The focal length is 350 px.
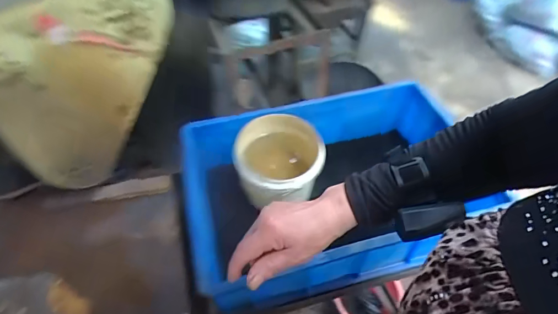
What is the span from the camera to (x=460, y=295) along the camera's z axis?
0.210 meters

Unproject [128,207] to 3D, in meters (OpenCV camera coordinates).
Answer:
(-0.648, 0.217, 1.500)

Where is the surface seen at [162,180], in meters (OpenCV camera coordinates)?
(-0.494, 0.102, 1.477)

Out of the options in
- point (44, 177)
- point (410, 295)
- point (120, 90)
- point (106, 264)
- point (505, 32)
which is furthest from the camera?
point (505, 32)

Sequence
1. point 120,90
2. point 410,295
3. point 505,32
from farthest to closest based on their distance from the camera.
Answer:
point 505,32
point 120,90
point 410,295

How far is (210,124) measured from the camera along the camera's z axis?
0.684 metres

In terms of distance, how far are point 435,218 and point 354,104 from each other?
43.3 centimetres

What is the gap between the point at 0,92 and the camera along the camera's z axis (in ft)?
3.168

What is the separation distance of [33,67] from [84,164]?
0.407 metres

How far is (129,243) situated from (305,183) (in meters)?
0.974

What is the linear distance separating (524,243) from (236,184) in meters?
0.526

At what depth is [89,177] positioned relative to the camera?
1.336m

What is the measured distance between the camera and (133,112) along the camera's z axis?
44.90 inches

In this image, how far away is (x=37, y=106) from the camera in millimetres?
1015

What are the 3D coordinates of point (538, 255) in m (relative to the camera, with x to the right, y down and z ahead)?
(0.151, 0.057, 0.203)

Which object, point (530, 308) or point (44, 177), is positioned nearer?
point (530, 308)

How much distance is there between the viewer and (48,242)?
1.382 meters

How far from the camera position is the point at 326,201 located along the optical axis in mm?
390

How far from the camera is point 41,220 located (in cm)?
138.8

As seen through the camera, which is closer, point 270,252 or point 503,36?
point 270,252

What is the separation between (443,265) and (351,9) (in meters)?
2.517

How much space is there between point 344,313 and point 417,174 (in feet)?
2.597

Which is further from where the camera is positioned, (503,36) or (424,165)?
(503,36)
